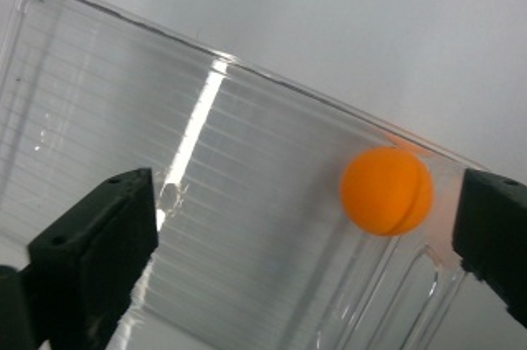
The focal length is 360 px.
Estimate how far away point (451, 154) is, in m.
0.186
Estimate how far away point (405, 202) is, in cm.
15.0
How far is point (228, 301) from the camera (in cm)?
21.4
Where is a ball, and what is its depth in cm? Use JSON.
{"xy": [384, 190], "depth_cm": 15.2}
